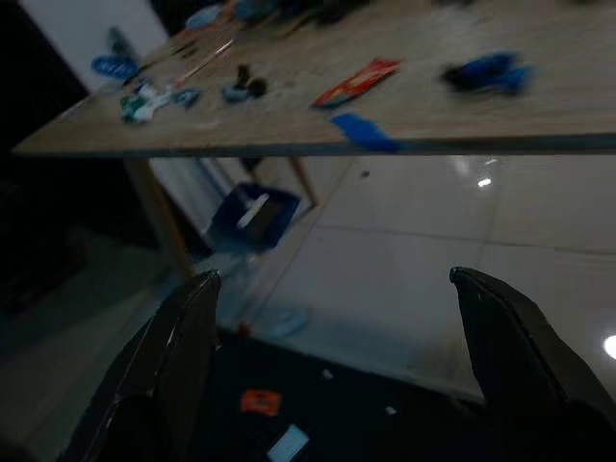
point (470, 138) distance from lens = 236 millimetres
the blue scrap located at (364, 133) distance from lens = 282 millimetres
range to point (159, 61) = 782 millimetres
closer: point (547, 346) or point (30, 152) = point (547, 346)
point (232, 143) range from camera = 355 millimetres
